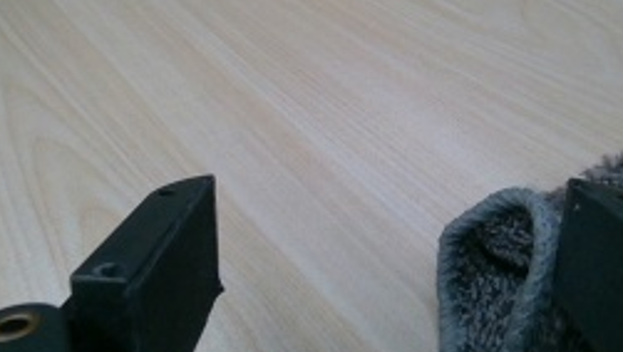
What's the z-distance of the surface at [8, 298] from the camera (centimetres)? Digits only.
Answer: 15.3
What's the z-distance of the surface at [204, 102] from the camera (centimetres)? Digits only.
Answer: 19.6
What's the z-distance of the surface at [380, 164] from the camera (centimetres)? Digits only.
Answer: 16.8
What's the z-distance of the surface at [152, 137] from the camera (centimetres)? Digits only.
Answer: 18.8
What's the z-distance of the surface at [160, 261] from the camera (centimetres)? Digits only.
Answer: 7.3
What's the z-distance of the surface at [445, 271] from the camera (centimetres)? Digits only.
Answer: 13.8
